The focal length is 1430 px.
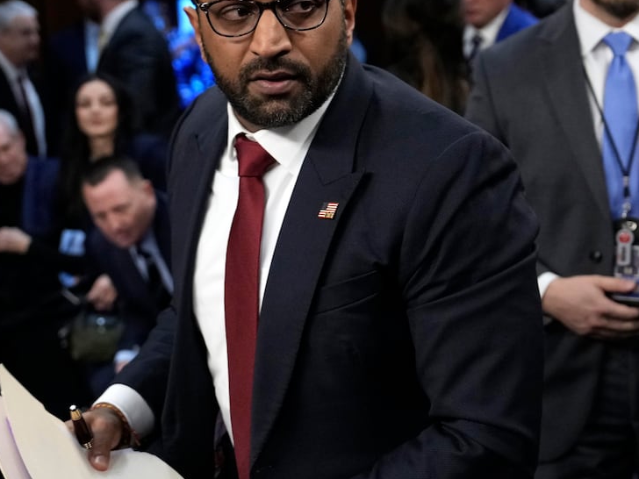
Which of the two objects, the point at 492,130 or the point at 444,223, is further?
the point at 492,130

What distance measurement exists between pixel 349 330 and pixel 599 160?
3.40 ft

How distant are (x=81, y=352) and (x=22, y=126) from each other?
2.36 m

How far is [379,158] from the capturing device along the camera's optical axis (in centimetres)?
159

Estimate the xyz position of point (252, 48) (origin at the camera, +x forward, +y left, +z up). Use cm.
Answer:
(154, 7, 20)

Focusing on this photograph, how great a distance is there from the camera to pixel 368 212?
1568 millimetres

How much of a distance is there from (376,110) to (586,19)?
104 cm

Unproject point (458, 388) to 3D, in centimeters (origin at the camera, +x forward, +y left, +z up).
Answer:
(152, -15, -16)

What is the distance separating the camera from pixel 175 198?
71.6 inches

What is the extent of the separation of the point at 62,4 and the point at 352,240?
24.3 ft

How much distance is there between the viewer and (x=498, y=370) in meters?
1.54

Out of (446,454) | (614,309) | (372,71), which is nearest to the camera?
(446,454)

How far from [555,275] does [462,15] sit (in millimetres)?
1584

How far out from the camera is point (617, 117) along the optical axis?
2511 millimetres

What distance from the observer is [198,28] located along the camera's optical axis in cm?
162

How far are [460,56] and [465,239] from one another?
2431mm

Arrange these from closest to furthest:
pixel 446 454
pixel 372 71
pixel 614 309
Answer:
pixel 446 454
pixel 372 71
pixel 614 309

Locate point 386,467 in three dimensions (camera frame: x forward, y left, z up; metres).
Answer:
(1.54, -0.07, -0.25)

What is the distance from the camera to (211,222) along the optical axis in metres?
1.75

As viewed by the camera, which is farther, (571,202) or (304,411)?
(571,202)

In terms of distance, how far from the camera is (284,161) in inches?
64.2

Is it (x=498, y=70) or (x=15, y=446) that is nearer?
(x=15, y=446)

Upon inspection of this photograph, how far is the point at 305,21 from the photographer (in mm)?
1549
